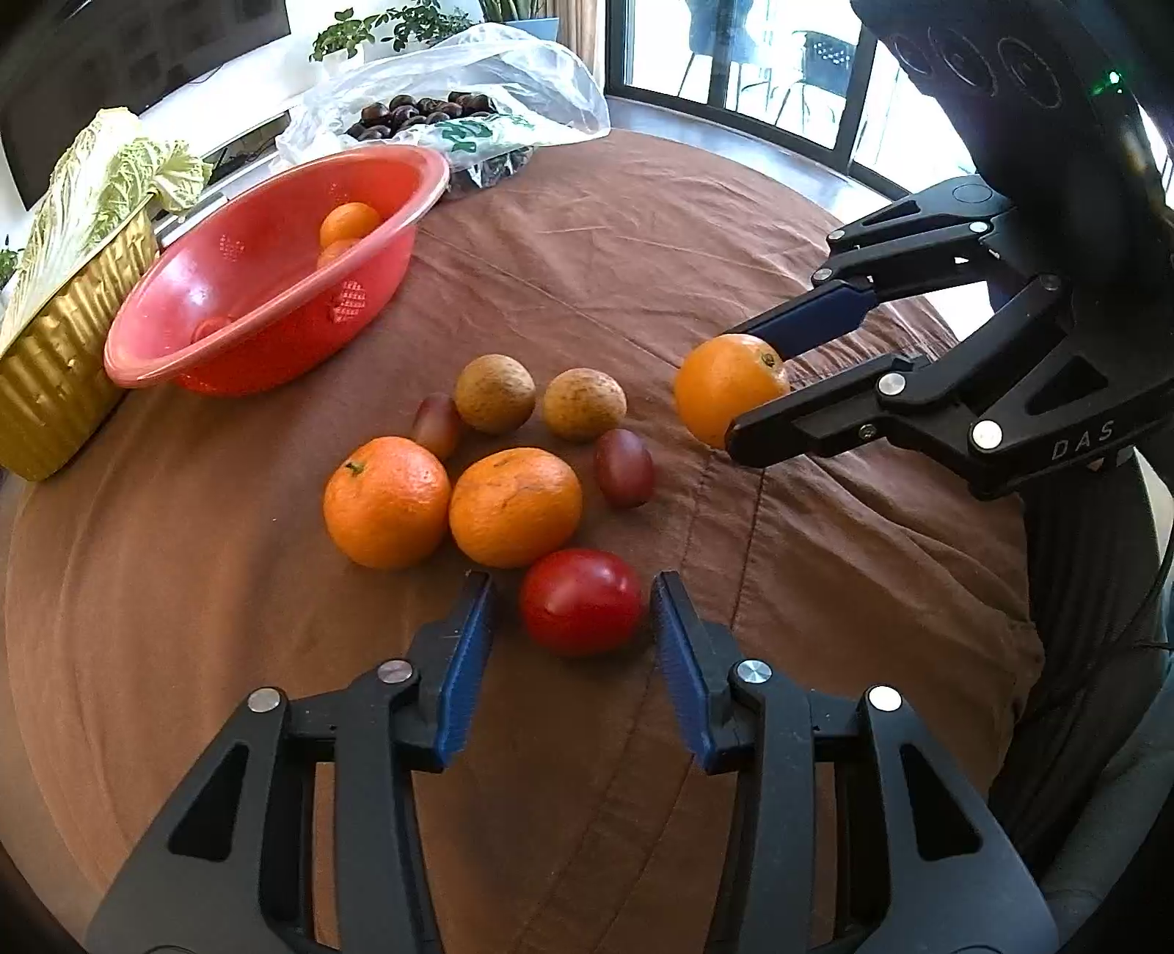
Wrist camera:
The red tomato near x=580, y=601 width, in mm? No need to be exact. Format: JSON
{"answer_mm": 30}
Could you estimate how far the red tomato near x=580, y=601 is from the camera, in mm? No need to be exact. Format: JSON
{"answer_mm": 103}
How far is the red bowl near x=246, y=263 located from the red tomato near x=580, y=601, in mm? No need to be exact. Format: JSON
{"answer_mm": 287}
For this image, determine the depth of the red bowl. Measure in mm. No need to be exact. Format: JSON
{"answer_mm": 210}
